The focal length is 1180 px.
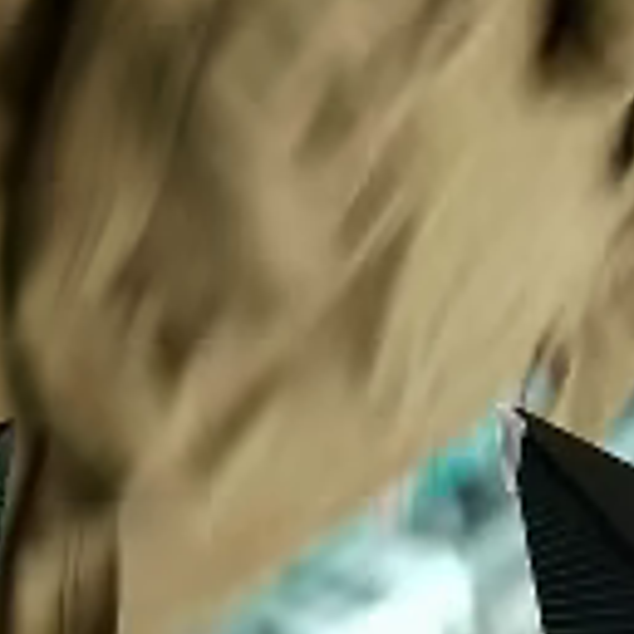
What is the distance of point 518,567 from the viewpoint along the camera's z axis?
0.71 metres

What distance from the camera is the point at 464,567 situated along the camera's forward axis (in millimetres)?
645

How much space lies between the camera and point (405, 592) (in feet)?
1.94

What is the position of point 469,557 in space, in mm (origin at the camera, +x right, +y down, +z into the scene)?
(82, 130, 645)

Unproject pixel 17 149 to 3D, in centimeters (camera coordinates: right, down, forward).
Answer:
(-7.7, -4.3, 29.7)

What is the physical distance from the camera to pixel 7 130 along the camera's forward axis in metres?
0.29

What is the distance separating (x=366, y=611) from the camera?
1.849ft

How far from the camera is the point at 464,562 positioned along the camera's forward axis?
0.64m

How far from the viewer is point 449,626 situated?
25.73 inches

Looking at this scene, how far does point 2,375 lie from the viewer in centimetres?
31.8

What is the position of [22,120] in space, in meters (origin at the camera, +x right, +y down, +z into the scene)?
(-0.075, -0.050, 0.295)

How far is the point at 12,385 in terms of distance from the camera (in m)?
0.32
